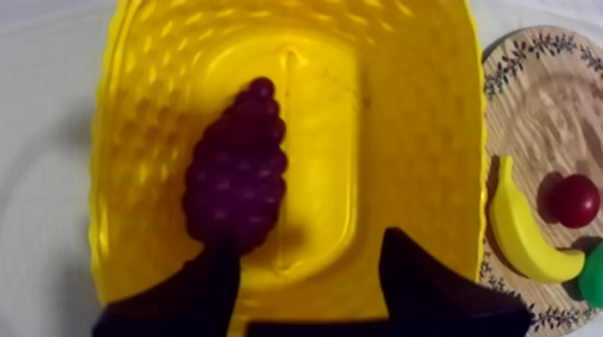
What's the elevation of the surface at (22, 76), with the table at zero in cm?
~0.0 cm
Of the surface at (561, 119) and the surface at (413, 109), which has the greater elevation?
the surface at (413, 109)
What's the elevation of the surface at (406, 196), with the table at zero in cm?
~4.6 cm
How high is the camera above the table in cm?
~26.1 cm
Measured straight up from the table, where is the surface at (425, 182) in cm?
~6.5 cm
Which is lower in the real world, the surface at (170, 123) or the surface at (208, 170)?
the surface at (170, 123)
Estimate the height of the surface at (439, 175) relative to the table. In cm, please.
~7.9 cm
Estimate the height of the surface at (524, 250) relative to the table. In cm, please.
~3.8 cm
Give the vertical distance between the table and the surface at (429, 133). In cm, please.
~6.9 cm
